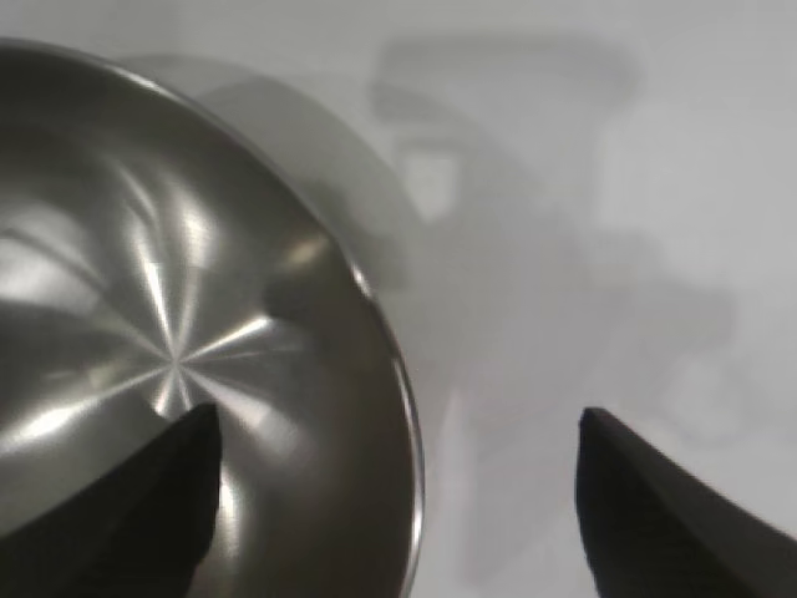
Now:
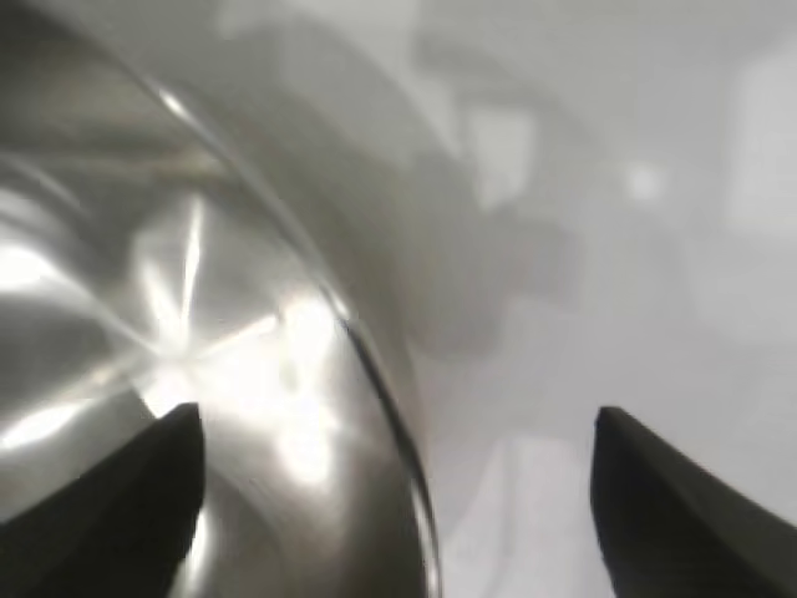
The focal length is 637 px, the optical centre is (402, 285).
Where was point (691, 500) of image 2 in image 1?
on the gripper
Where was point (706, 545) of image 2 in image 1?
on the gripper
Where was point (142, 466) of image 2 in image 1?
on the gripper
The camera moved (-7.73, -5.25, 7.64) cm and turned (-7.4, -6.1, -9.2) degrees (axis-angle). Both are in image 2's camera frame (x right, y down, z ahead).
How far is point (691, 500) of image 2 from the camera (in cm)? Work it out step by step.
Same point in image 1: it moves with the camera, so can't triangulate
Depth by eye ≈ 8.8 cm
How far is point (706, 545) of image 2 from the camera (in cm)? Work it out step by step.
Same point in image 1: it moves with the camera, so can't triangulate
Depth by eye ≈ 8.3 cm
